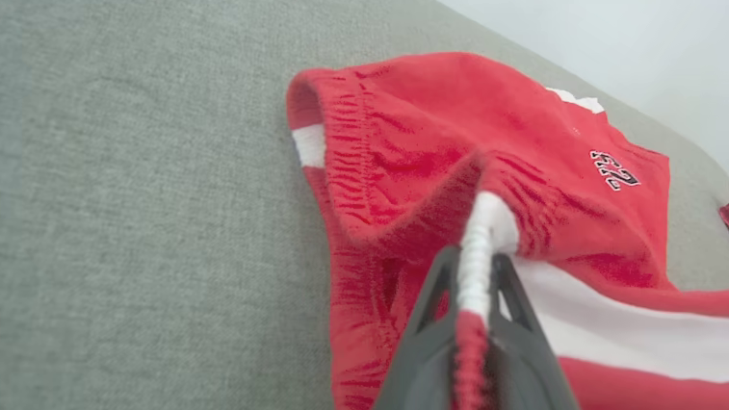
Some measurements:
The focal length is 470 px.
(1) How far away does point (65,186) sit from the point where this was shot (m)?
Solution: About 0.151m.
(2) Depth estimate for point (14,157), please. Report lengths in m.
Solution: 0.150m or so.
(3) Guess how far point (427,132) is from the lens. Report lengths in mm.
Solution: I'd say 186mm.
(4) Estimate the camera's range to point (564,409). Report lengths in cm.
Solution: Looks like 5.9cm.
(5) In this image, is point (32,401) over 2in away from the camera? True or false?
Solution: true
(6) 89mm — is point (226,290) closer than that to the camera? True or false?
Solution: false
